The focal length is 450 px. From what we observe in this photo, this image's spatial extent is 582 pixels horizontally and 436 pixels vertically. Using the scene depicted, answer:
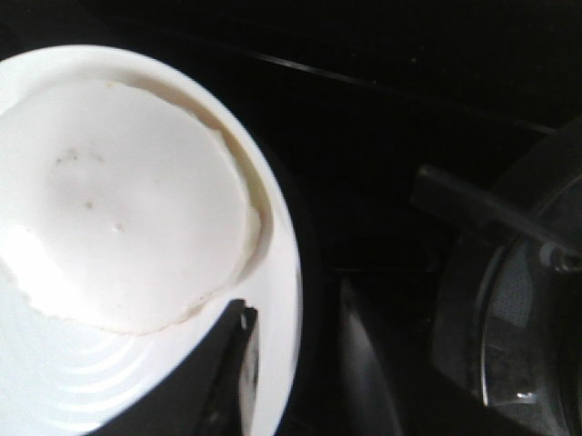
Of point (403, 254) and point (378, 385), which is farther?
point (403, 254)

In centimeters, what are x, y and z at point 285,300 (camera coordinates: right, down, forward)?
(-0.1, 3.2, 15.4)

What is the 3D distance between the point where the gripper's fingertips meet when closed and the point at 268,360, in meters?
0.044

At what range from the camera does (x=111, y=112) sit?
6.53 inches

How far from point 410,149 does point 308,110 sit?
0.041 metres

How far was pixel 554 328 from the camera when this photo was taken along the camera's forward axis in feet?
0.441

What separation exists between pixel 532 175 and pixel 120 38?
0.168m

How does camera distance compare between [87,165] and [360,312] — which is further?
[87,165]

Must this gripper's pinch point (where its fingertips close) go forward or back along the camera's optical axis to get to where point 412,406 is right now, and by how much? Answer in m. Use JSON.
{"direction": "back", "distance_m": 0.050}

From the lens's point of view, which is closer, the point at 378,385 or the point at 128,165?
the point at 378,385

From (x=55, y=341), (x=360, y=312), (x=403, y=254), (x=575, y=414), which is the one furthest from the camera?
(x=55, y=341)

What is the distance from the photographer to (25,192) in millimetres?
173

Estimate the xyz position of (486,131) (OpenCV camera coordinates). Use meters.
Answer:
(0.069, -0.026, 0.156)

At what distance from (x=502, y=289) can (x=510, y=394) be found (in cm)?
3.1

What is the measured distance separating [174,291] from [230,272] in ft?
0.075

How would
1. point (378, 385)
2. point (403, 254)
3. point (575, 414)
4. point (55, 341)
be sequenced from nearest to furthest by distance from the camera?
1. point (378, 385)
2. point (575, 414)
3. point (403, 254)
4. point (55, 341)

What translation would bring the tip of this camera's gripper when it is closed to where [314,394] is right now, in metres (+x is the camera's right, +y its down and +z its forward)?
(0.006, 0.033, 0.040)

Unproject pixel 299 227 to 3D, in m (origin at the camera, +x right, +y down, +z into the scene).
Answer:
(0.004, 0.007, 0.166)

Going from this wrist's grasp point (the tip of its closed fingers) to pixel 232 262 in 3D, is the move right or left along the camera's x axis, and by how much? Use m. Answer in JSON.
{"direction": "left", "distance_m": 0.022}

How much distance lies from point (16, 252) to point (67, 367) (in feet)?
0.160

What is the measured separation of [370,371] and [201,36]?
5.94 inches

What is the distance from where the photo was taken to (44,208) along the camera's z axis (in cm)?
17.2

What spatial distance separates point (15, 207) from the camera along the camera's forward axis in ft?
0.571

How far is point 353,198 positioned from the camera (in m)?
0.163

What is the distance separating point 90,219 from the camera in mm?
169

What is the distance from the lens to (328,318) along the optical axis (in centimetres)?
15.9

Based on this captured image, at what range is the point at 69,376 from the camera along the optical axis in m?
0.177
